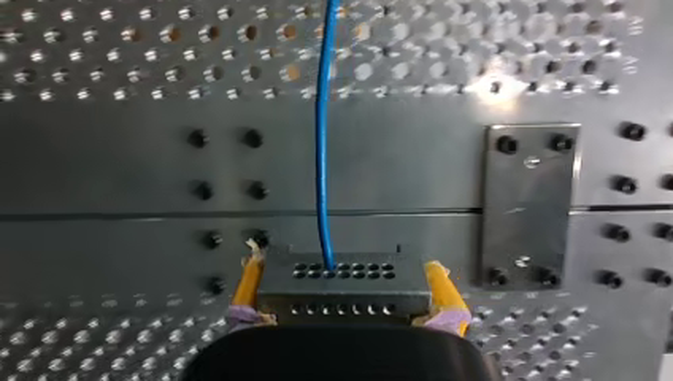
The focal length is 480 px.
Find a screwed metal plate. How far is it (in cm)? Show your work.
Location: (529, 202)
Edge pixels: (523, 289), (533, 126)
Apparent size = sqrt((533 - 523)^2 + (289 - 126)^2) = 163 px
Physical size ≈ 9.8 cm
Depth = focal length * physical size / apparent size = 480 * 9.8 / 163 = 28.9 cm
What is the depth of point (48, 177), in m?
0.27
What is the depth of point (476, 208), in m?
0.28
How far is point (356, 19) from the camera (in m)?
0.25
